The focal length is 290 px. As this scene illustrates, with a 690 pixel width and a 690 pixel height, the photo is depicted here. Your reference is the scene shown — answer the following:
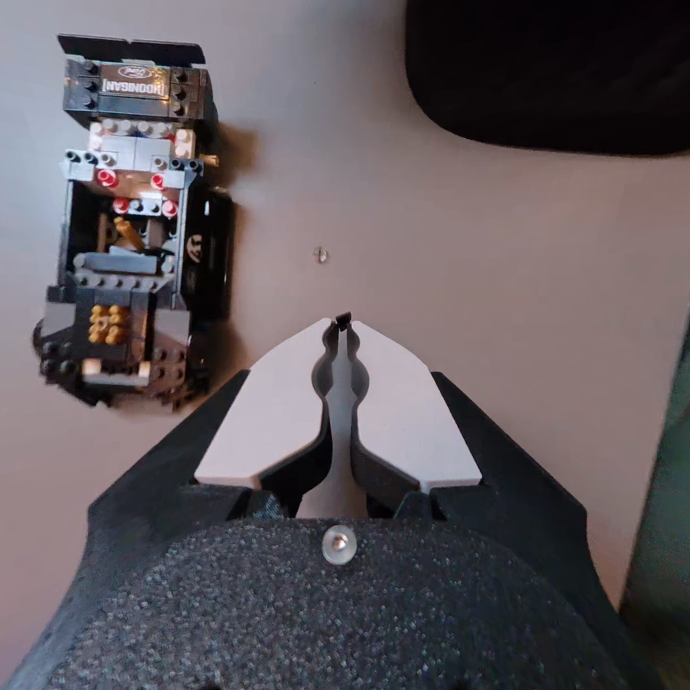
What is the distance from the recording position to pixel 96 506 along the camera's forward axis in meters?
0.145

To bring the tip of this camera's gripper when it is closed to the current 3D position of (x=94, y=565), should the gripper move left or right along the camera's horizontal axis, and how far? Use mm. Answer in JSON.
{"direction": "left", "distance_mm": 41}

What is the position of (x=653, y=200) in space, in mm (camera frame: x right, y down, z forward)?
(173, -81, 163)

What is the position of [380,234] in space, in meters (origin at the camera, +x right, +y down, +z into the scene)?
(0.019, -0.061, 0.161)

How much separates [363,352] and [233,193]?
0.407 feet

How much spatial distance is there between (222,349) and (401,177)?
138mm

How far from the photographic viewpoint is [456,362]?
0.160 metres

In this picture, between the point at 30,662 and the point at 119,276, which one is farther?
the point at 119,276

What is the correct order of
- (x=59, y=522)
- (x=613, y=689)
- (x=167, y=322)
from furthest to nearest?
(x=59, y=522)
(x=167, y=322)
(x=613, y=689)

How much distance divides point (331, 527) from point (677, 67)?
0.837ft

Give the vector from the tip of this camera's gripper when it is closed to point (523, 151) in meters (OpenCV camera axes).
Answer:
(0.101, -0.099, 0.019)

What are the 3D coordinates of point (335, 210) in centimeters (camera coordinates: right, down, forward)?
(-0.5, -7.5, 16.1)

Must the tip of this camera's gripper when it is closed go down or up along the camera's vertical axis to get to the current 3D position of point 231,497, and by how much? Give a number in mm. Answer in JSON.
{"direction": "down", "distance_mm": 41}

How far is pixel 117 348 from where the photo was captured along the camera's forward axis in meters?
0.128

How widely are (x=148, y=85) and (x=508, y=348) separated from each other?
0.220m

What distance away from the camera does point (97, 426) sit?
156 millimetres

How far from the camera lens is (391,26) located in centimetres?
16.3

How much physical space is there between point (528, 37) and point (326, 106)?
4.11 inches

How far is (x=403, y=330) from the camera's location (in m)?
0.160

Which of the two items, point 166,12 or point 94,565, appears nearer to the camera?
point 94,565

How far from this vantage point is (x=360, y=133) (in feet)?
0.531

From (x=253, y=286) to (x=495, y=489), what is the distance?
0.468ft

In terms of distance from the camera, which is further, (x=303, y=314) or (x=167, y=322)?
(x=303, y=314)

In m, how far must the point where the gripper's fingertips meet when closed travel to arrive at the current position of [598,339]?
0.144

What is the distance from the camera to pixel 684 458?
15.2 cm

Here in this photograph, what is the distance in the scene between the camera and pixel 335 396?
15.9cm

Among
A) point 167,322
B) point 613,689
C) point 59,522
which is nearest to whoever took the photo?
point 613,689
